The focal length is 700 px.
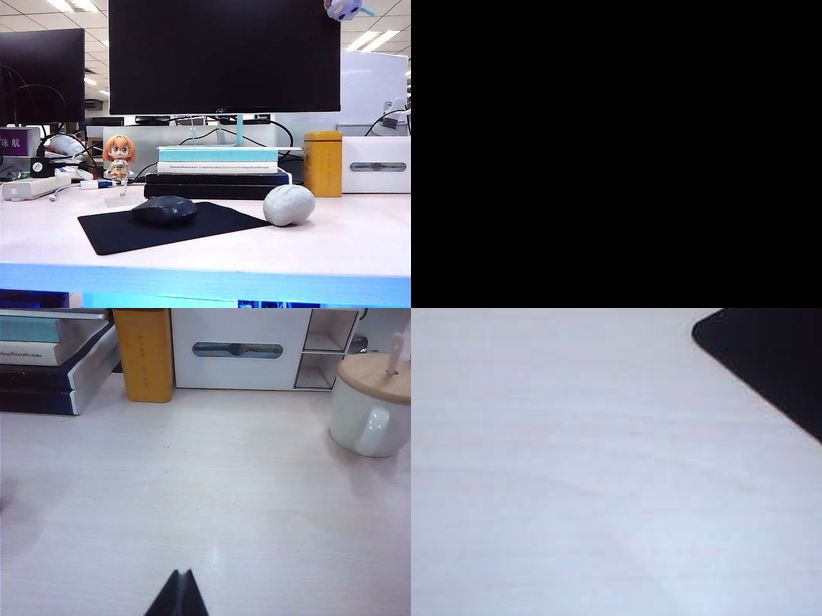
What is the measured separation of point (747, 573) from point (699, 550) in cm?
1.4

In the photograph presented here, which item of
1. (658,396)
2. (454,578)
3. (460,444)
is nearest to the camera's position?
(454,578)

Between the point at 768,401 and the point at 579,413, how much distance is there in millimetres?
64

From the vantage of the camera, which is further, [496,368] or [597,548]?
[496,368]

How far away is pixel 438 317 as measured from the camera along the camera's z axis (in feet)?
0.807

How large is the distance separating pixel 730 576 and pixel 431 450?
0.314 feet

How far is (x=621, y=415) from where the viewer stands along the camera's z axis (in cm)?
22.7

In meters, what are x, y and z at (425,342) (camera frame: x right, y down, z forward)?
(-0.066, -0.041, 0.239)

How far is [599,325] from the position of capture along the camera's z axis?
0.252 meters

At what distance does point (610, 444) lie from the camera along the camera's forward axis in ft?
0.719

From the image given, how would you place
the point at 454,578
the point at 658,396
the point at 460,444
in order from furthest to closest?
the point at 658,396 > the point at 460,444 > the point at 454,578

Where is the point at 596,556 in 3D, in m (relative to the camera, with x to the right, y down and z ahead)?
(-0.006, 0.026, 0.195)

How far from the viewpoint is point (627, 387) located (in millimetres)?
235

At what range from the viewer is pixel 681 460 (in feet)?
0.714

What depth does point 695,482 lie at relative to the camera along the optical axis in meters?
0.213

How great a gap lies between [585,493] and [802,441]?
7.4 centimetres

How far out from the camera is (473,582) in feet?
0.611

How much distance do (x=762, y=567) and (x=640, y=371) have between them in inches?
3.16

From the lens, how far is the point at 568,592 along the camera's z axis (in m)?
0.188

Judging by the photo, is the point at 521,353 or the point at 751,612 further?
the point at 521,353

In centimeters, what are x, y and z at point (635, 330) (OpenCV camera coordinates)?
(0.7, -4.8, 25.2)

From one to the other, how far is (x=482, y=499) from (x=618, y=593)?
4.8 centimetres
